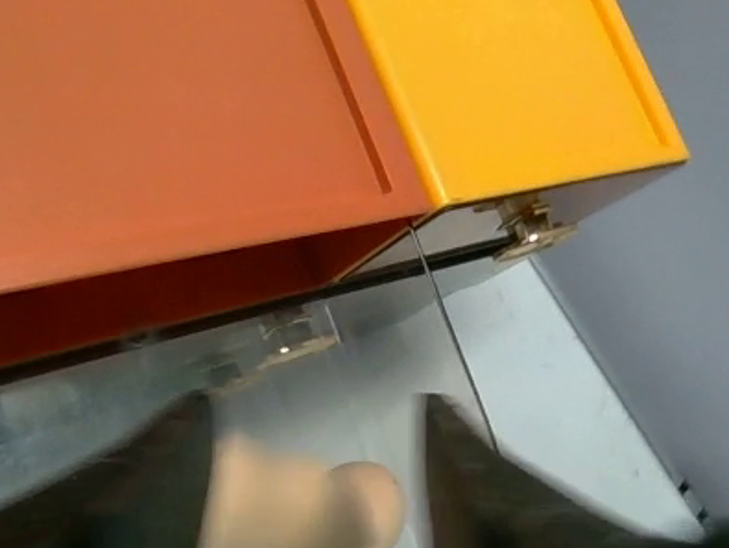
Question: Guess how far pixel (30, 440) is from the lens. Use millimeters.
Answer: About 236 mm

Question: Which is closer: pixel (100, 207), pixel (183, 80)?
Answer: Pixel (100, 207)

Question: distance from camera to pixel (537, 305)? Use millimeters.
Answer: About 600 mm

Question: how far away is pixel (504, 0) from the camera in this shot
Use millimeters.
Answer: About 301 mm

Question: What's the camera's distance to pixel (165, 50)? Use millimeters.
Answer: About 201 mm

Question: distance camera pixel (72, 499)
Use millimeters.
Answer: About 86 mm

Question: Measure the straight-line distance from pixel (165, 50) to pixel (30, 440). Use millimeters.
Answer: About 135 mm

